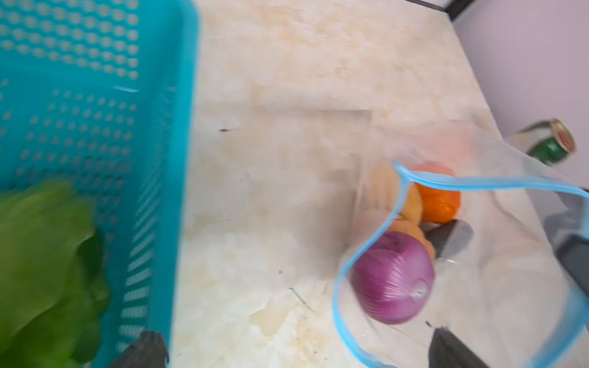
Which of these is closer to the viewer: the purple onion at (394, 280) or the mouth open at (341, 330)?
The purple onion
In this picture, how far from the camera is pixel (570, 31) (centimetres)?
54.1 cm
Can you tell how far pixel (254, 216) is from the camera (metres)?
0.313 m
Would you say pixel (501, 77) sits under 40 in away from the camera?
Yes
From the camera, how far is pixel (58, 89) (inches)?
10.6 in
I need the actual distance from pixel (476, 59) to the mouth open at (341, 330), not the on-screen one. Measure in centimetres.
69.0 cm
